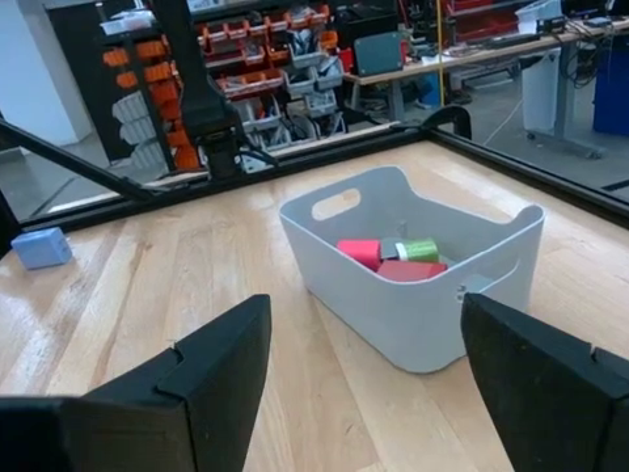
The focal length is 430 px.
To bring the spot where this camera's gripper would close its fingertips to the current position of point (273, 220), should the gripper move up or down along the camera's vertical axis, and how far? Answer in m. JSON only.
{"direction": "up", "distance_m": 0.040}

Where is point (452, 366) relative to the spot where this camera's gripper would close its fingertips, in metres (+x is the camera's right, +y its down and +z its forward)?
(0.082, 0.070, 0.179)

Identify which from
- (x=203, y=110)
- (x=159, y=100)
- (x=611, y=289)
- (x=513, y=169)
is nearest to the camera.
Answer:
(x=611, y=289)

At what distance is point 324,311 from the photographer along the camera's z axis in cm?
37.4

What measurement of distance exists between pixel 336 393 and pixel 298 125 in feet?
7.643

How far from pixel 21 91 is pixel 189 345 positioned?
5.805 m

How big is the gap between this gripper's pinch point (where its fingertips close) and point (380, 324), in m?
0.185

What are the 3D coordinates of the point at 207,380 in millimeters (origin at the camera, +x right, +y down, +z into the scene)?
(-16, 22, 65)

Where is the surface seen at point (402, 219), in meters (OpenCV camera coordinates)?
(0.092, -0.017, 0.441)

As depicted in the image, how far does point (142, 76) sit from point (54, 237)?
7.809 feet

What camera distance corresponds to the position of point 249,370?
0.280 ft

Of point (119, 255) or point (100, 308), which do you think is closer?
point (100, 308)

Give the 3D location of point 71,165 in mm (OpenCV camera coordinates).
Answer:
(-378, -109, 666)

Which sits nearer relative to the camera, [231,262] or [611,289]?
[611,289]

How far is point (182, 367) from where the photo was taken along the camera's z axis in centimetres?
6.6

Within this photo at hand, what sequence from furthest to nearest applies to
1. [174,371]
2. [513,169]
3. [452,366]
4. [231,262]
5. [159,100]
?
[159,100] → [513,169] → [231,262] → [452,366] → [174,371]

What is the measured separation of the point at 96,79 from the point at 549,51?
11.799 ft

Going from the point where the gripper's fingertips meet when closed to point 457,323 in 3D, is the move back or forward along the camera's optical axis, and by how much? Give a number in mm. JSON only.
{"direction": "forward", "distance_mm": 161}

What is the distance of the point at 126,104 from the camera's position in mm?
2705

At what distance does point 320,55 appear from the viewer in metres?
2.271

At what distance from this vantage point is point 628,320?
290 millimetres

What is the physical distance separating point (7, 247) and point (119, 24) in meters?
2.255

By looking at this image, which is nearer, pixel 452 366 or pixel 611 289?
pixel 452 366

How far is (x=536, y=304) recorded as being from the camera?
12.79 inches

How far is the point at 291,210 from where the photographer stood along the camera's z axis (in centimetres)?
39.7

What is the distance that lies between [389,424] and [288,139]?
2310mm

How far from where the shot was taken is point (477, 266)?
0.254 metres
